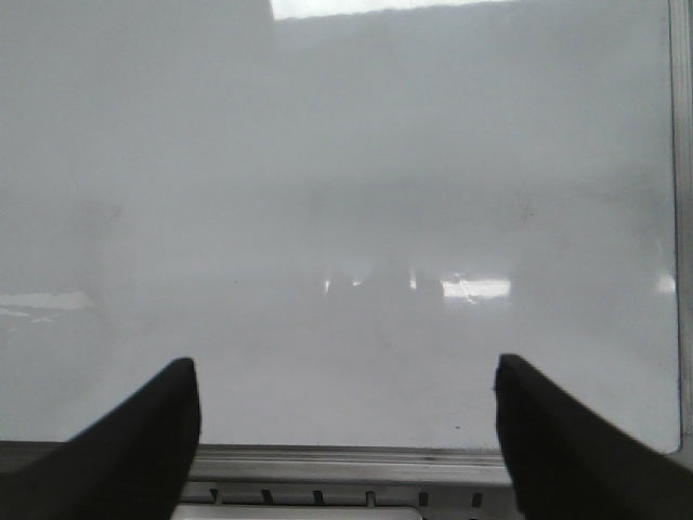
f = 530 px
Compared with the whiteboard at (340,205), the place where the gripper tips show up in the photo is lower.
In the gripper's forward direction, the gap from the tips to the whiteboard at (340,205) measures 18.9 centimeters.
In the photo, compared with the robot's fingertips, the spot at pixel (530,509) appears lower.
